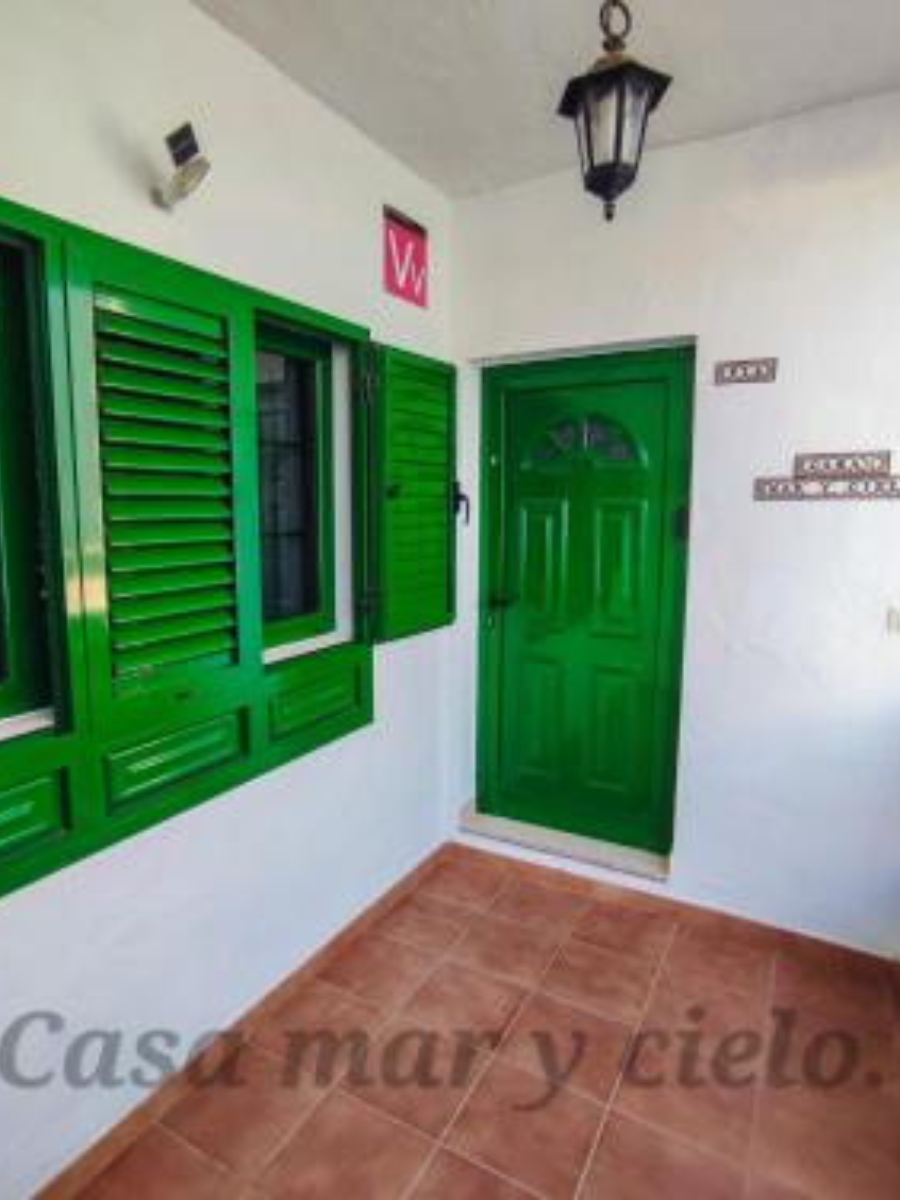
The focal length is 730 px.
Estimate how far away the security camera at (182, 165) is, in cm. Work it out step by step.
Opposite edges: (189, 121), (171, 210)
Actual span ≈ 20.9 cm
Span in the image = √((189 - 171)² + (210 - 121)²) = 91 px
Distance = focal length × actual span / span in the image = 730 × 20.9 / 91 = 167.7 cm
